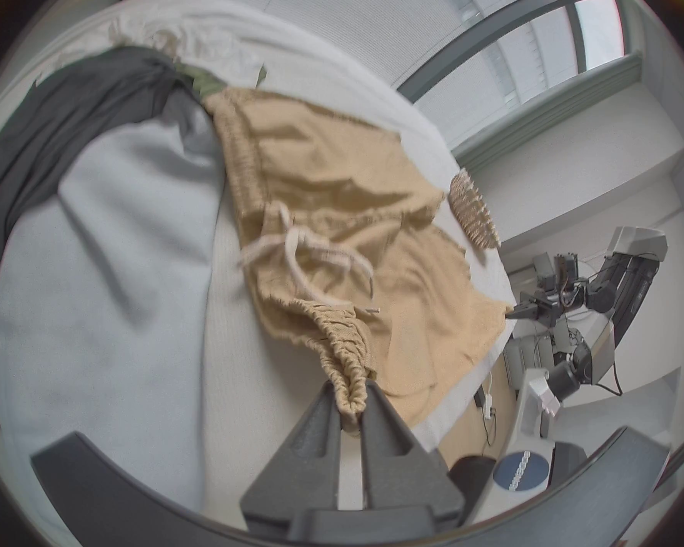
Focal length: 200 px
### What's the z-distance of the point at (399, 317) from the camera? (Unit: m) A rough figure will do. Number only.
0.24

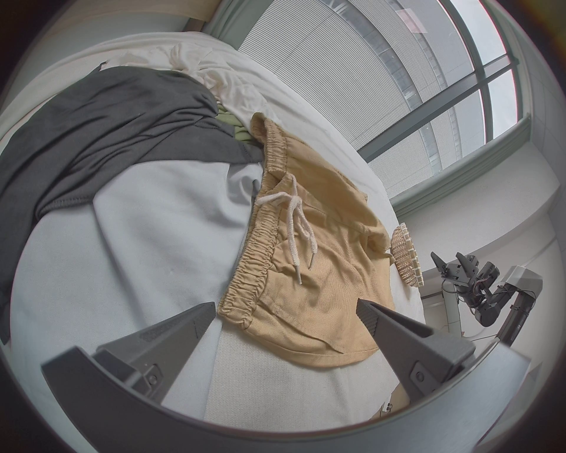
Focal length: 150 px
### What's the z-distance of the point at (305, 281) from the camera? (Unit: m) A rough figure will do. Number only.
0.17

